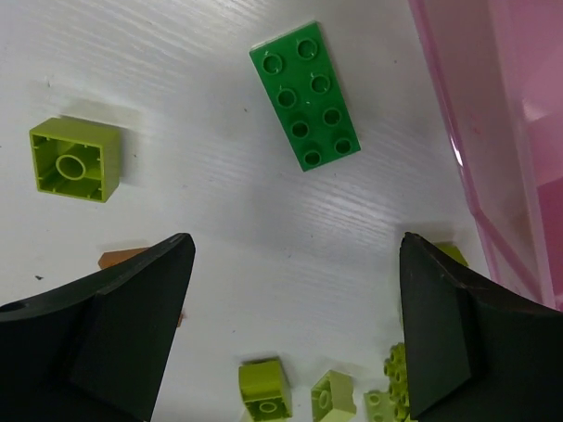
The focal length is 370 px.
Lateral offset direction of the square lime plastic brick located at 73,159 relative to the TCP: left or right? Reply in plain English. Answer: Left!
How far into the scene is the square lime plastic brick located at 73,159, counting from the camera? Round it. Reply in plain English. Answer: Maybe 17 centimetres.
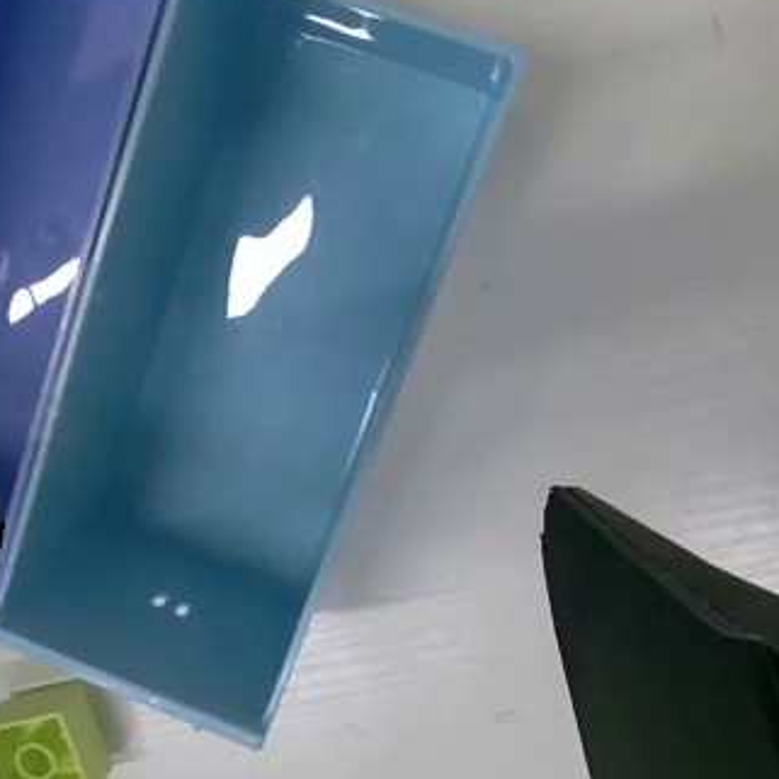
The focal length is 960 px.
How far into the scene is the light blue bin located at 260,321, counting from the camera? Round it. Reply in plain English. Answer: Maybe 28 centimetres.
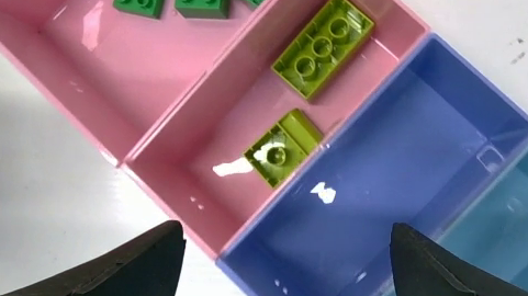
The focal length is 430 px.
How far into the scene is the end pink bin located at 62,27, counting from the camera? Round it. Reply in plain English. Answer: Maybe 31 centimetres.
